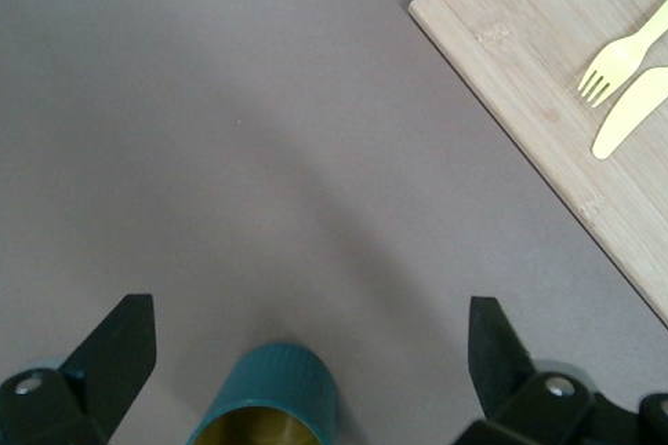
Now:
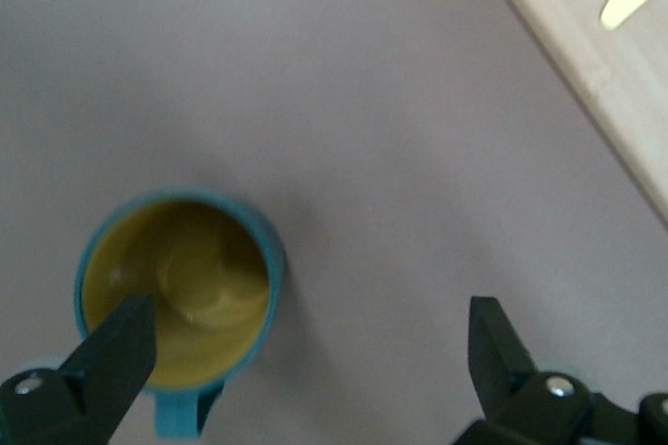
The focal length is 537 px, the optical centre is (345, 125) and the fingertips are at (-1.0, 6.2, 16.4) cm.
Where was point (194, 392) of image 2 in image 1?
out of view
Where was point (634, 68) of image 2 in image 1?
[625, 193]
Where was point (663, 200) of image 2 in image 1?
[658, 308]
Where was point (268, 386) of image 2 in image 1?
out of view
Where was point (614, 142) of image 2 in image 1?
[613, 259]
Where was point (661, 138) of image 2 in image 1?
[653, 255]
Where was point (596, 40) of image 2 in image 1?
[590, 172]
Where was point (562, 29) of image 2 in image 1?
[557, 166]
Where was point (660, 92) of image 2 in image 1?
[650, 213]
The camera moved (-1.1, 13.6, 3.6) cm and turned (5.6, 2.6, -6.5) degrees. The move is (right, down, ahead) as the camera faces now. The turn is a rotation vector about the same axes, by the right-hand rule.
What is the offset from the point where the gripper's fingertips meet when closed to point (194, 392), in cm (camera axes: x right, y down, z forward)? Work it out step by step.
Match in image 1: out of view, so can't triangulate
Depth by eye: about 21.8 cm
Right of the camera: about -6.2 cm
Down from the camera: about 11.0 cm
From the fingertips = (right, down, depth) - fingertips = (-6.2, 11.0, 21.8) - (-1.0, 6.2, 16.4) = (-5.2, 4.8, 5.4) cm
Between the fingers? no
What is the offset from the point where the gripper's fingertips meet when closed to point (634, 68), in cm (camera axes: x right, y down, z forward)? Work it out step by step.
Match in image 1: (625, 193)
Lens distortion: small
Without the rotation = (625, 193) rotated by (-5.6, -2.6, 6.5) degrees = (588, 275)
Shift in y = 275 - 68 = 207 px
Pixels from centre = 275 - 125 = 150 px
Depth = (focal length * move down - pixels from centre * move ahead) / shift = (537 * 13.6 - 150 * 3.6) / 207 = (7303.2 - 540) / 207 = 6763.2 / 207 = 32.7 cm
Right of the camera: about 17.8 cm
Down from the camera: about -3.6 cm
From the fingertips = (right, down, depth) - fingertips = (17.8, -3.6, 32.7) - (-1.0, 6.2, 16.4) = (18.8, -9.8, 16.3) cm
Between the fingers? no
